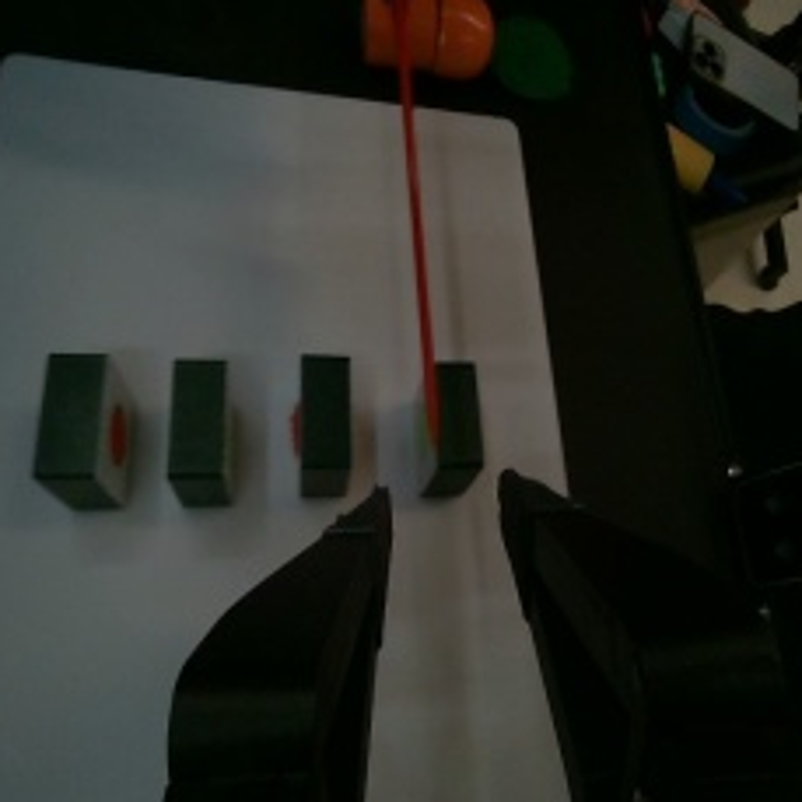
object width the block seen at (85, 443) = 3 centimetres
front-most of the block seen at (85, 443), the white cutting board = the block
